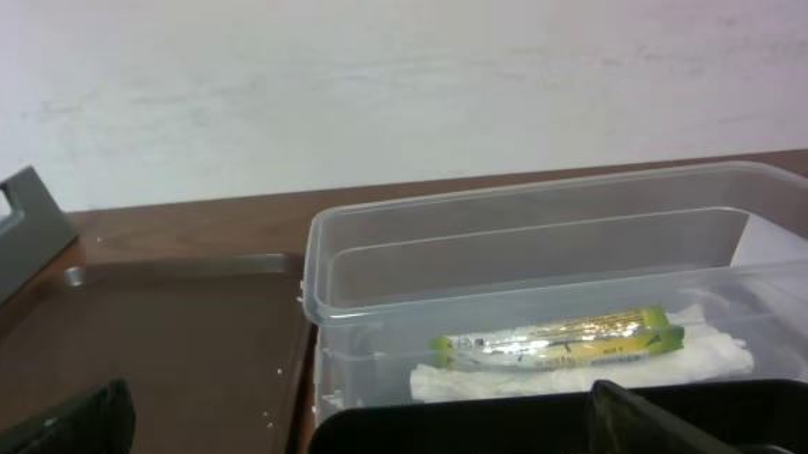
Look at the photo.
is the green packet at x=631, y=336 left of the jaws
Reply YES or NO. NO.
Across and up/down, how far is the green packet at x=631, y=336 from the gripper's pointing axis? 154 mm to the right and 76 mm down.
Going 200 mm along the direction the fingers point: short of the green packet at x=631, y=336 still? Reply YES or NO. NO.
